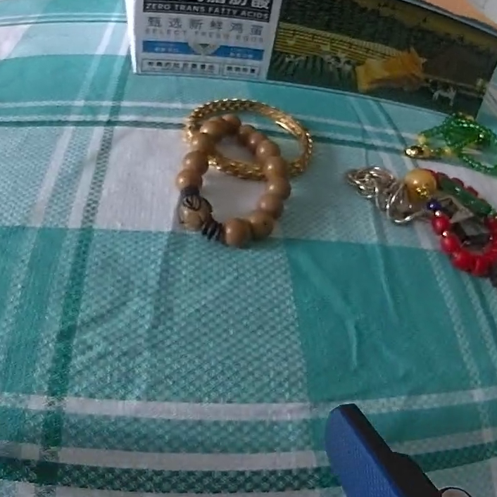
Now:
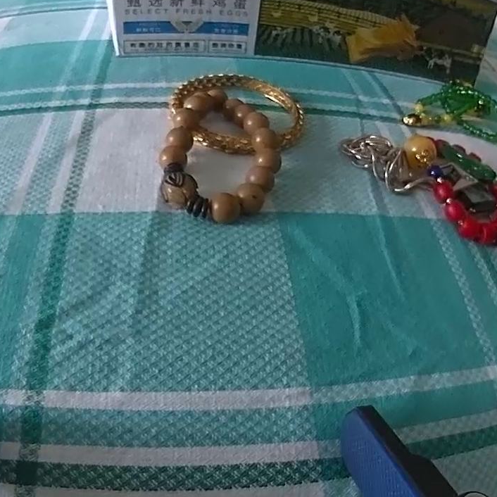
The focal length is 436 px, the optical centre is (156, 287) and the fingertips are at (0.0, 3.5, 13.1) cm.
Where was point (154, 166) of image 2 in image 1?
[170, 186]
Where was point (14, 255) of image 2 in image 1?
[36, 267]
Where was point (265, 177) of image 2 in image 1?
[275, 204]
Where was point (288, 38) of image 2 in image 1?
[300, 65]
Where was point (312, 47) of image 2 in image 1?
[322, 75]
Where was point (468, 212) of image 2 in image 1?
[462, 244]
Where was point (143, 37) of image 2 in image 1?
[161, 56]
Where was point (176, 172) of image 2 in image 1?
[192, 195]
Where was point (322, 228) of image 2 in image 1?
[325, 254]
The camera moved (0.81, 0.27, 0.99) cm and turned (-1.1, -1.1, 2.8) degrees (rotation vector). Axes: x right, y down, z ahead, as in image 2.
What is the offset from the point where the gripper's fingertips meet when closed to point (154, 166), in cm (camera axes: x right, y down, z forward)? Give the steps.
In image 1: (170, 186)
Lens distortion: small
With the camera's turn undone = (170, 186) rotated by (1.1, 1.1, -2.8) degrees = (173, 176)
Shift in x = 173 - 154 = 19 px
Pixels from centre = 173 - 156 = 17 px
Depth = (focal length × move right - pixels from centre × move ahead) / shift = (436 × 0.81 - 17 × 0.99) / 19 = (353.16 - 16.83) / 19 = 336.33 / 19 = 17.7 cm
Right of the camera ≈ -0.1 cm
Down from the camera ≈ -5.1 cm
From the fingertips = (right, down, depth) - fingertips = (-0.1, -5.1, 17.7) - (0.0, 3.5, 13.1) = (-0.1, -8.6, 4.6) cm
Between the fingers? no
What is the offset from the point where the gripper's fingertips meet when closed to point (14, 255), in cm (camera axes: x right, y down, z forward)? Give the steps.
In image 1: (36, 267)
Lens distortion: small
With the camera's turn undone = (36, 267) rotated by (1.1, 1.1, -2.8) degrees = (44, 264)
Shift in x = 44 - 14 = 30 px
Pixels from centre = 44 - 156 = -112 px
Depth = (focal length × move right - pixels from centre × move ahead) / shift = (436 × 0.81 - (-112) × 0.99) / 30 = (353.16 - (-110.88)) / 30 = 464.04 / 30 = 15.5 cm
Right of the camera ≈ -5.2 cm
Down from the camera ≈ -1.2 cm
From the fingertips = (right, down, depth) - fingertips = (-5.2, -1.2, 15.5) - (0.0, 3.5, 13.1) = (-5.2, -4.7, 2.4) cm
Between the fingers? no
